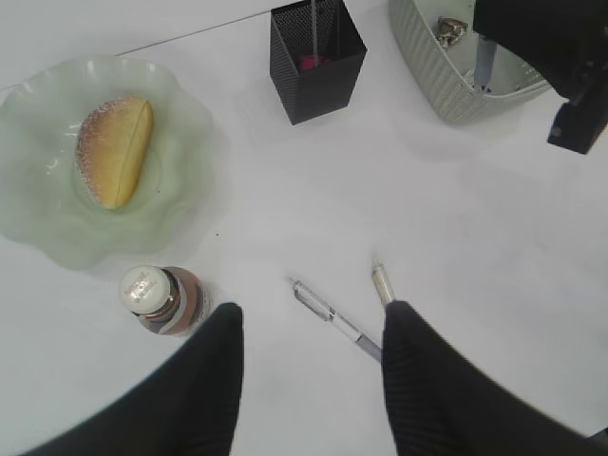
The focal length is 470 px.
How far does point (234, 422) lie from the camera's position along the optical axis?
0.11m

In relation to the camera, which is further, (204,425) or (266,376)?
(266,376)

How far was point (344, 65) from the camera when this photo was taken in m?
0.45

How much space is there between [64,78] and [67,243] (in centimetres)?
16.9

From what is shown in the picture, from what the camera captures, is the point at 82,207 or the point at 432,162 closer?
the point at 82,207

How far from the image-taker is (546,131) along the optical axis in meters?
0.56

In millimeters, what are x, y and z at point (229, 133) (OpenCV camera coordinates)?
(-85, -90, 528)

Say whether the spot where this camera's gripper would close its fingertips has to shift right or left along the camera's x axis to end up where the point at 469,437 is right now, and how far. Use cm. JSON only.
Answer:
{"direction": "right", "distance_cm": 2.0}

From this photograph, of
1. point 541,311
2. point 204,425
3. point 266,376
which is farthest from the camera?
point 541,311

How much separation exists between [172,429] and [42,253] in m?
0.48

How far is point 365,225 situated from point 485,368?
189mm

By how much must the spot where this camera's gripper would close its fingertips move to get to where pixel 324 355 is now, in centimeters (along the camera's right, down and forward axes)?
(1.7, 11.2, 34.9)

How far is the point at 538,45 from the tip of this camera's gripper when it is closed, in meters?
0.24

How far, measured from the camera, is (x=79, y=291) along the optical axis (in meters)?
0.47

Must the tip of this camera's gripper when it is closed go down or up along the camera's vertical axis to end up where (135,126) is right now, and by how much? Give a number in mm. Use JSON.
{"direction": "up", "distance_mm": 116}

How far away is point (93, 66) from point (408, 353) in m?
0.49

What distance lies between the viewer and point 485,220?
523 mm

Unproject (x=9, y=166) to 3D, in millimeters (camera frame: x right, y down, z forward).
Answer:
(-285, -44, 455)

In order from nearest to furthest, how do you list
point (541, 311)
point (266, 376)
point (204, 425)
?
1. point (204, 425)
2. point (266, 376)
3. point (541, 311)

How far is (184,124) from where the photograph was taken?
49.2 centimetres

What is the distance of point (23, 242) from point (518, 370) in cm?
49.6

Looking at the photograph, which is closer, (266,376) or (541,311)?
(266,376)

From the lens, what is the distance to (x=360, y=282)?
493 millimetres

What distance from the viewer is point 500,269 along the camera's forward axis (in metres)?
0.51

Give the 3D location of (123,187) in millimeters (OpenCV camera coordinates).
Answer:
(-178, -25, 459)

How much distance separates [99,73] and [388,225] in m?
0.34

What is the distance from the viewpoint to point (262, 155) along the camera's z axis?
52.4cm
